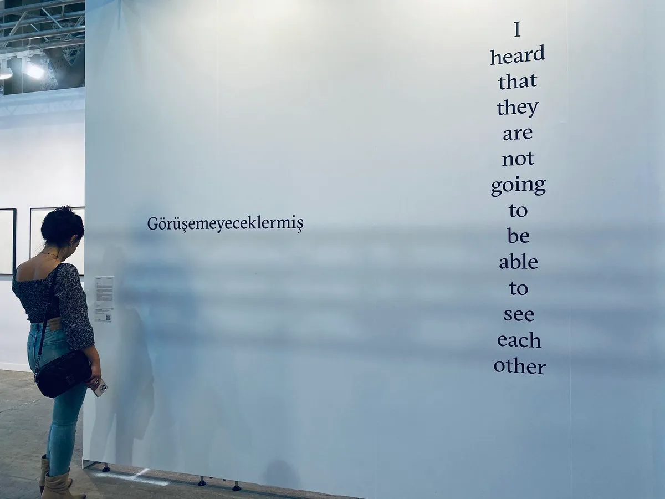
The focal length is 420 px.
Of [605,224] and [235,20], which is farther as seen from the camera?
[235,20]

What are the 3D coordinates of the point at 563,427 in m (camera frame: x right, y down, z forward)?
(1.17, 0.90, 2.09)

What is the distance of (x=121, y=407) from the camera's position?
2.75 meters

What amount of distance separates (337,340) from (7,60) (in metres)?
6.64

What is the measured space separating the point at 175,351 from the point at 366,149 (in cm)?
173

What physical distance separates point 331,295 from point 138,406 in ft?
4.94

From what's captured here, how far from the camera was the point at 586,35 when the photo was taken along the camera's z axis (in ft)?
6.84

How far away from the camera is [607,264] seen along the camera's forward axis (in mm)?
2051

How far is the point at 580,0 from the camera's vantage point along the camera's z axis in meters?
2.09

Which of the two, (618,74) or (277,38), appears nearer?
(618,74)

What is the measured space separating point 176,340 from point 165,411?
46 cm

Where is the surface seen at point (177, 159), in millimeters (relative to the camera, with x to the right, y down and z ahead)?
(-990, -572, 2654)

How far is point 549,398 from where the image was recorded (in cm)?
211

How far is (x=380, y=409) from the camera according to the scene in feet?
7.58

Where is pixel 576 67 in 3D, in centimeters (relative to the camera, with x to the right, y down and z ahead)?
(123, -92, 210)

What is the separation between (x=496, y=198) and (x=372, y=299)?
0.85 m

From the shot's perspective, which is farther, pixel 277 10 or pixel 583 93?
pixel 277 10

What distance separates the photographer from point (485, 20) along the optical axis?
220cm

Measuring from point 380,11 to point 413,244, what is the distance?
1.32 meters

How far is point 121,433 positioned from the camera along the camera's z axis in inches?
108

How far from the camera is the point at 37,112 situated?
5.17 meters
